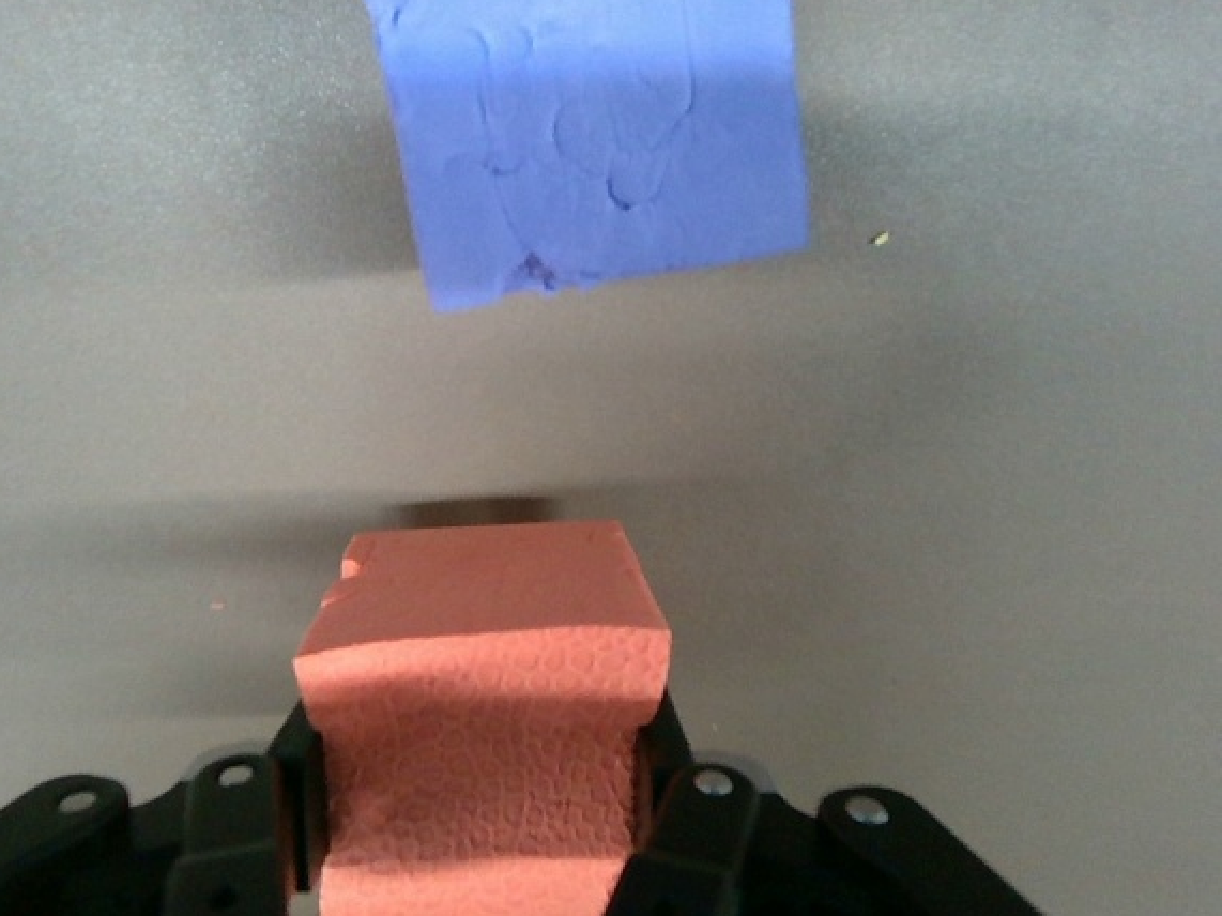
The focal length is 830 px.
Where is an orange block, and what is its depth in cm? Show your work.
Position in the image: (482, 666)
Edge pixels: (315, 725), (643, 725)
Apparent span = 643 - 315 = 328 px
Real span ≈ 5.2 cm
Depth = focal length · real span / apparent span = 830 · 5.2 / 328 = 13.2 cm
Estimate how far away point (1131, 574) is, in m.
0.226
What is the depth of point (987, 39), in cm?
18.0
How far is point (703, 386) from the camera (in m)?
0.200
